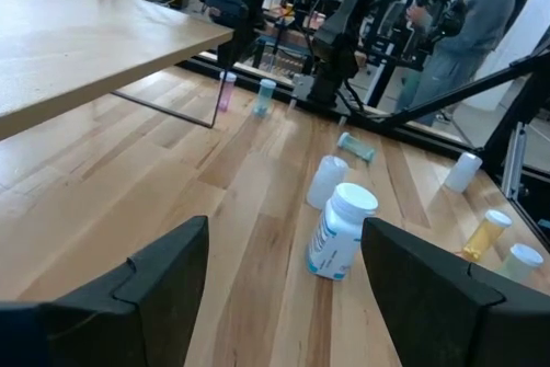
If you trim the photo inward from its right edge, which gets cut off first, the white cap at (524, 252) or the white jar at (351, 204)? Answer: the white cap
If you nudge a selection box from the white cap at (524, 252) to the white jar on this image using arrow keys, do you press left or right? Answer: left
